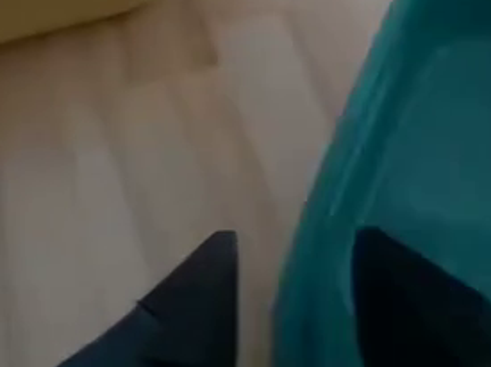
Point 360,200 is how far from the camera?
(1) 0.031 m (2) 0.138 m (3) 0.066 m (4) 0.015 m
2
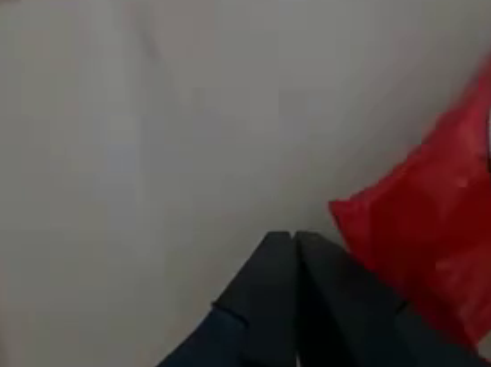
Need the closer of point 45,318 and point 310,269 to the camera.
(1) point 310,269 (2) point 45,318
1
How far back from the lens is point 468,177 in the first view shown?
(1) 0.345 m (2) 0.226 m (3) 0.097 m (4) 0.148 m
4
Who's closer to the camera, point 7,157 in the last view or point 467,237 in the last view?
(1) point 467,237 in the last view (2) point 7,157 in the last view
1
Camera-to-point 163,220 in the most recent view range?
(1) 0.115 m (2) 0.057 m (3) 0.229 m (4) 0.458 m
1
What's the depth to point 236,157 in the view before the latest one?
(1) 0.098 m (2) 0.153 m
2
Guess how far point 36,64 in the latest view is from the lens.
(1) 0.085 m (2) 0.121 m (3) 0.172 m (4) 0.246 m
2
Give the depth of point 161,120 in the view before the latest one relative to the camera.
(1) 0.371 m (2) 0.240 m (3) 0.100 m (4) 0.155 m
4
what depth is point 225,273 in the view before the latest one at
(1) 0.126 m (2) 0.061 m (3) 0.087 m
3
